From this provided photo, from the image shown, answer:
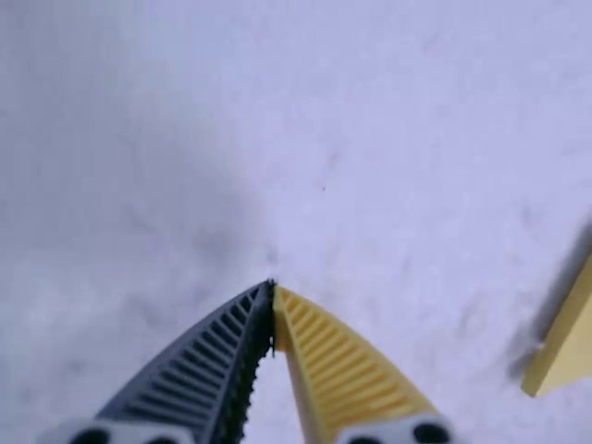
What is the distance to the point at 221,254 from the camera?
140 mm

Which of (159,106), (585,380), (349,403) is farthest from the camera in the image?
(585,380)

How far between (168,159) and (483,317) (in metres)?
0.122

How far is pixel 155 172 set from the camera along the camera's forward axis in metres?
0.136

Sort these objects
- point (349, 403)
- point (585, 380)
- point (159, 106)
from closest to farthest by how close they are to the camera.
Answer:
point (349, 403)
point (159, 106)
point (585, 380)

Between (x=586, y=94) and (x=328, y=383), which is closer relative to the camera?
(x=328, y=383)

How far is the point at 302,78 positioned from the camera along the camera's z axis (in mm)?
136

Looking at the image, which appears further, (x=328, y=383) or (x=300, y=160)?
(x=300, y=160)

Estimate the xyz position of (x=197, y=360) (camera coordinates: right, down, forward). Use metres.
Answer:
(-0.022, 0.031, 0.093)

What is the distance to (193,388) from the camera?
0.085 meters

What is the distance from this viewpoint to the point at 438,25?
13.8cm

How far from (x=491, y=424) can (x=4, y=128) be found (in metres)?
0.195

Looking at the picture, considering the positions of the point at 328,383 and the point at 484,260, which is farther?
the point at 484,260

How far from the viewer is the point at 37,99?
0.131m

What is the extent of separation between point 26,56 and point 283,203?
9.2cm

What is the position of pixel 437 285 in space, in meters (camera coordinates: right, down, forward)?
(0.049, 0.022, 0.147)

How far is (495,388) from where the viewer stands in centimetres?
15.2

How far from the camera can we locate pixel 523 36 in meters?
0.141

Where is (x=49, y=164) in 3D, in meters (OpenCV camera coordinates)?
(-0.078, -0.019, 0.133)

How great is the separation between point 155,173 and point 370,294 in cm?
8.3

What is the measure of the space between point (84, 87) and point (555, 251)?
0.551ft

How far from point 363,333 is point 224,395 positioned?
0.238 ft

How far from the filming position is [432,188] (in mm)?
143
